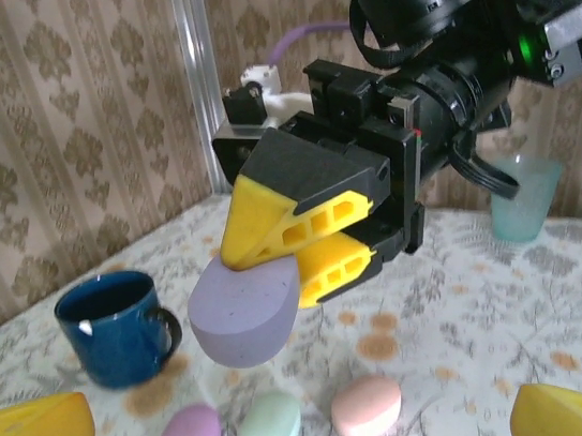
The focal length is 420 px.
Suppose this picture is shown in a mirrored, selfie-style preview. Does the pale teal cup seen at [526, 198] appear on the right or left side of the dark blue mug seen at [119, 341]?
left
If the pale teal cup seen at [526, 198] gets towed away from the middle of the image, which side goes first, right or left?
right
